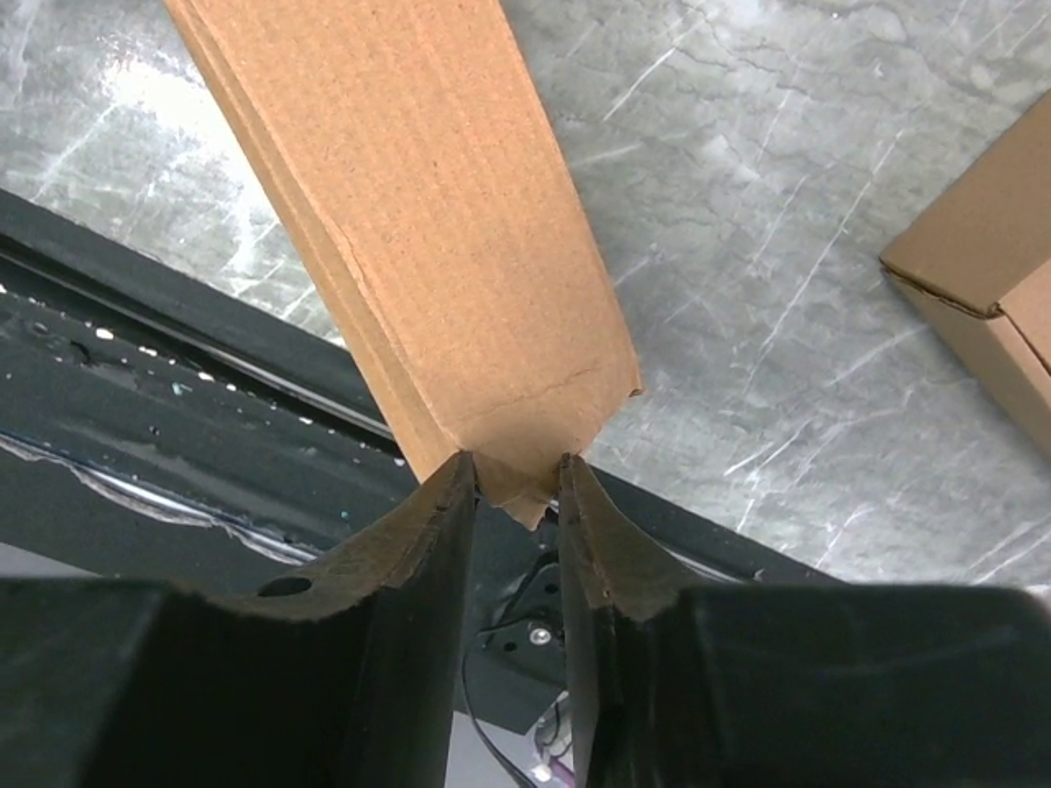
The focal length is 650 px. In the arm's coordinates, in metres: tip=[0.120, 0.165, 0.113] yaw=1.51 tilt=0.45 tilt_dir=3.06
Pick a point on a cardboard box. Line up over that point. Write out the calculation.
Cardboard box: pixel (388, 122)
Going straight down, the gripper lands at: (514, 470)
Offset right in the image ~ -0.025 m
Offset up in the image ~ 0.075 m
Image right, in the arm's axes = (cos(yaw), sin(yaw)) = (cos(1.51), sin(1.51)) = (0.061, 0.998)
Image up, in the arm's axes = (-sin(yaw), cos(yaw)) = (-0.998, 0.061)
Move = offset right * image right + offset up * image up = -0.025 * (0.061, 0.998) + 0.075 * (-0.998, 0.061) = (-0.076, -0.020) m
Target = tip + move = (0.120, 0.165) + (-0.076, -0.020) = (0.044, 0.145) m
Distance to move = sqrt((-0.076)**2 + (-0.020)**2) = 0.079 m
Lined up before moving (within 0.02 m)? 0.079 >= 0.02, so no
